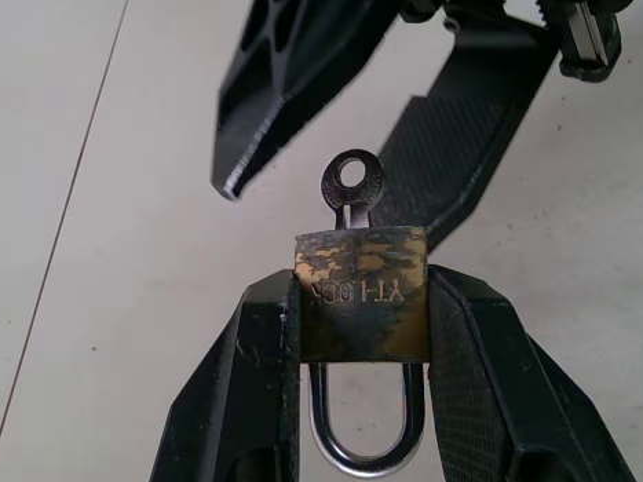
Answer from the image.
Point [340, 165] — depth? No need to be exact.
Answer: The range from the camera to point [340, 165] is 11 centimeters.
Could you check which is nearer to the camera, point [404, 305] or point [15, 463]?
Answer: Between point [15, 463] and point [404, 305], the nearer to the camera turns out to be point [404, 305].
Let me know the depth of point [187, 274]. No need to be exact.
Answer: Point [187, 274] lies at roughly 22 centimeters from the camera.
